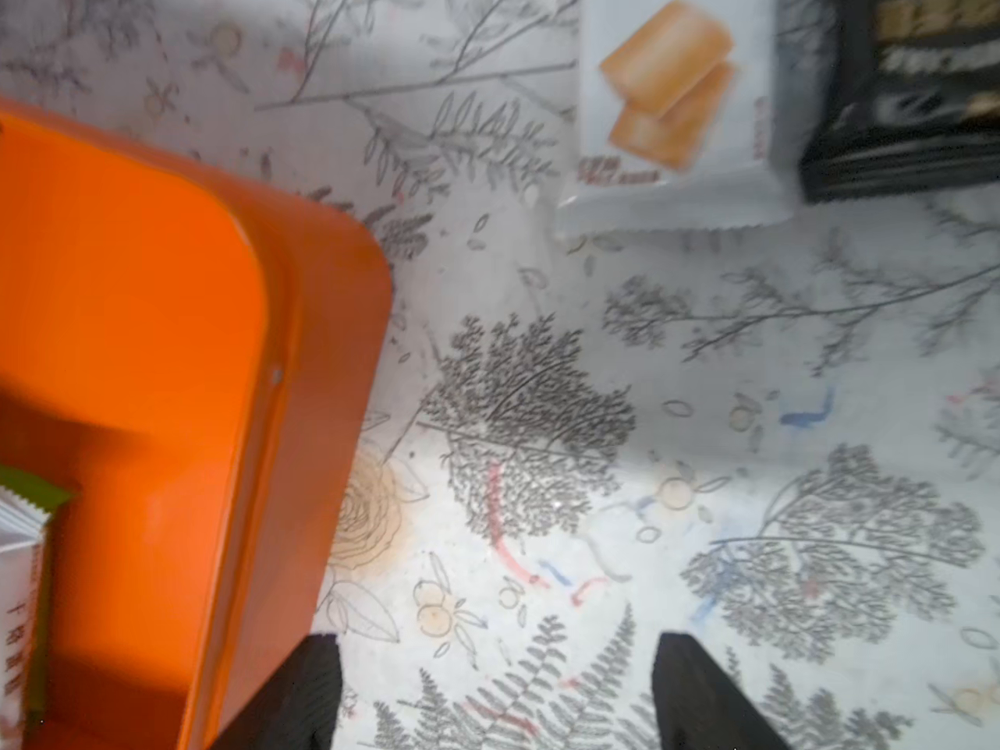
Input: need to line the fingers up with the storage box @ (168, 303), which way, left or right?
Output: Left
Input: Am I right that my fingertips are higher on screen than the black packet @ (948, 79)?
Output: No
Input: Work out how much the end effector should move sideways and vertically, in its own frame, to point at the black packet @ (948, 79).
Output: 9.3 cm to the right, 8.9 cm up
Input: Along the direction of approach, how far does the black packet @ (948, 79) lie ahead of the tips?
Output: Roughly 6.1 cm
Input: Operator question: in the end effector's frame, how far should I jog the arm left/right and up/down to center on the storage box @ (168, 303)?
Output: 9.8 cm to the left, 3.3 cm up
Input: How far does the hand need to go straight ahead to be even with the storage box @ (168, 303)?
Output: Roughly 8.3 cm
